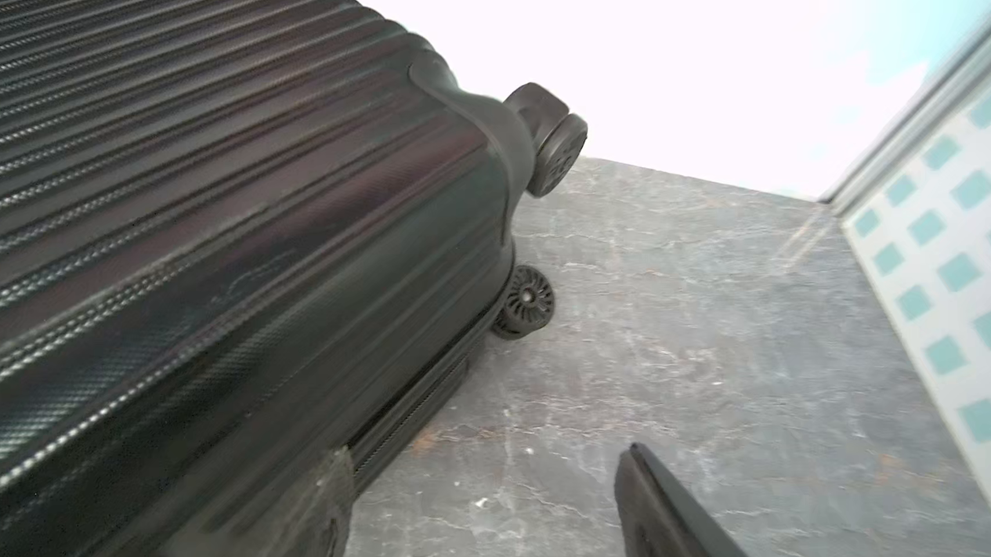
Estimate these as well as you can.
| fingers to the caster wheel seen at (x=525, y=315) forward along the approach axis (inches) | 8.6 |
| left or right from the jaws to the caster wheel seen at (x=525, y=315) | right |
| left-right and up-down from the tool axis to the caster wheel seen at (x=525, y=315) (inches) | right: 1.3 and down: 4.0 |
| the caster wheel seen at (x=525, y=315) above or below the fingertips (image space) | above |
